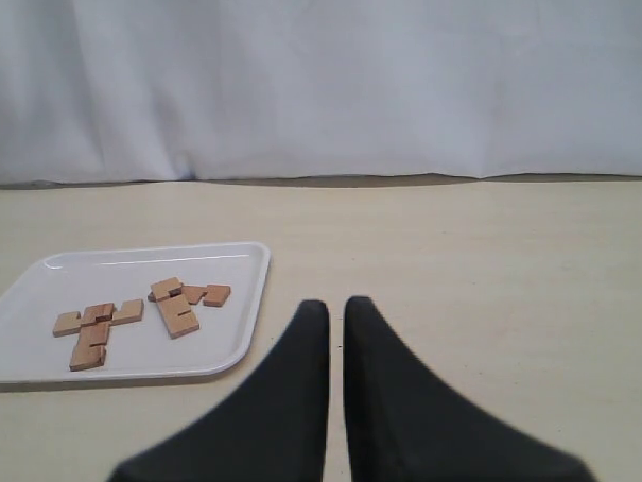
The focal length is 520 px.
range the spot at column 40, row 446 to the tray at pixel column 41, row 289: 214 mm
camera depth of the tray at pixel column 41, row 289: 542 mm
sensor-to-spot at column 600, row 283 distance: 481 mm
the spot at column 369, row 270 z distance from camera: 526 mm
